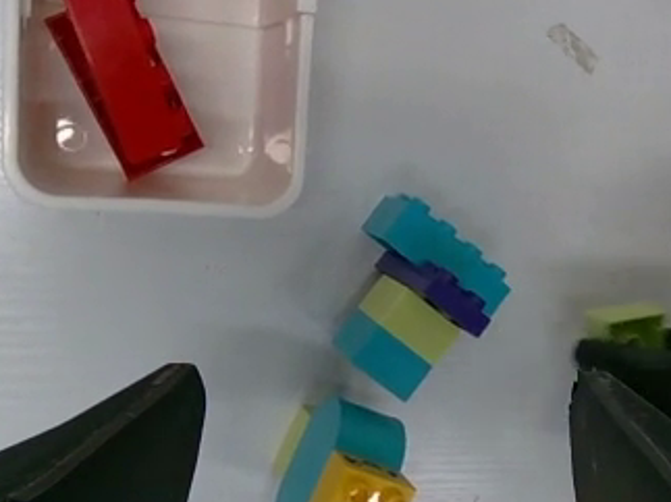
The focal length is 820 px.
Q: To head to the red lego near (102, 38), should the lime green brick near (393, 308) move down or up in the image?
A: Up
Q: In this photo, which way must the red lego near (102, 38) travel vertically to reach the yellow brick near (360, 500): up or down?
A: Down
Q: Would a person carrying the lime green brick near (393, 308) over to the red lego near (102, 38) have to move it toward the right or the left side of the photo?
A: Left
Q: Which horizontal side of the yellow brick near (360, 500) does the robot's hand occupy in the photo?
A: Right
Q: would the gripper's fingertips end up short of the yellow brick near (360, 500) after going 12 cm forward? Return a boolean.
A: False
